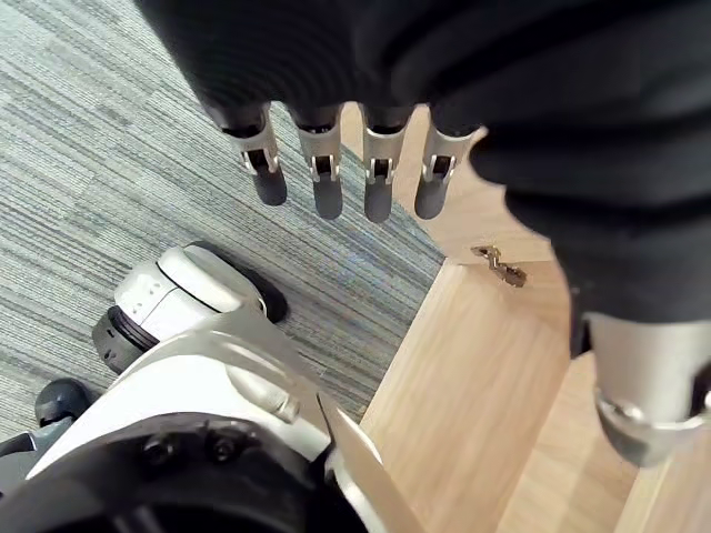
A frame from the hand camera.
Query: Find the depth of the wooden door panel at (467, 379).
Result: 65.4 cm.
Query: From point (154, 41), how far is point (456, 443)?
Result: 85.7 cm.
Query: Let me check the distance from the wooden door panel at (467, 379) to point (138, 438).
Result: 63.9 cm.
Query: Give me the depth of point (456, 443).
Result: 64.9 cm.
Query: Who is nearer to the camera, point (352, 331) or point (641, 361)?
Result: Point (641, 361).
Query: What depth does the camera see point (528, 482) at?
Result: 67.3 cm.
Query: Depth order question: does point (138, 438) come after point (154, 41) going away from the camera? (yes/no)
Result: No.
